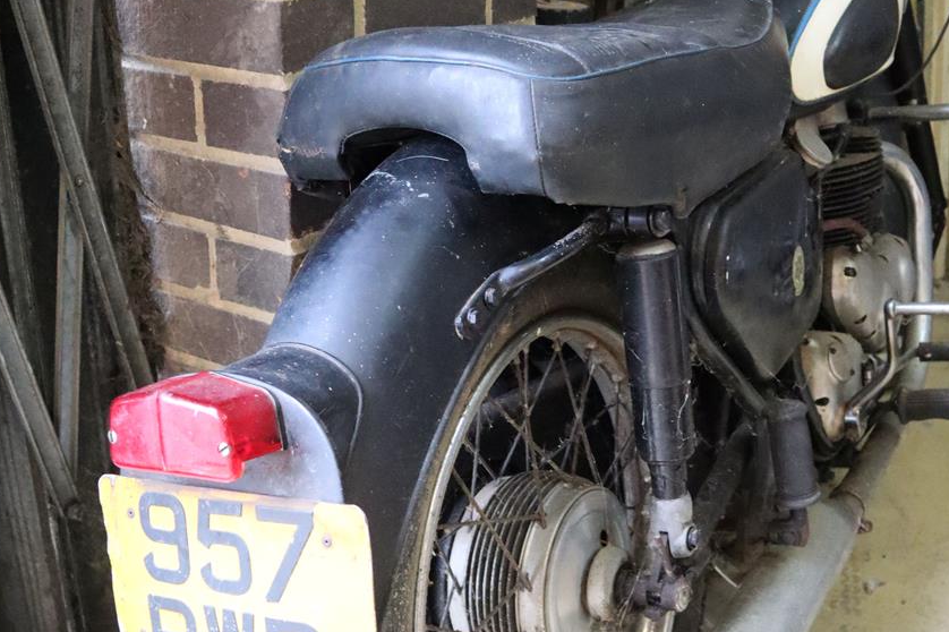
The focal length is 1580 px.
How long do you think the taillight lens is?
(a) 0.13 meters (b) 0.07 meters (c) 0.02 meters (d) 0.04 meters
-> (a)
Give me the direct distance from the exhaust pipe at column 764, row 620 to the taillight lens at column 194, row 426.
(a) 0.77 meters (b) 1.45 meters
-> (a)
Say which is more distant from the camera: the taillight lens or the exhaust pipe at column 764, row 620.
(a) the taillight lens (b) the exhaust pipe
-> (b)
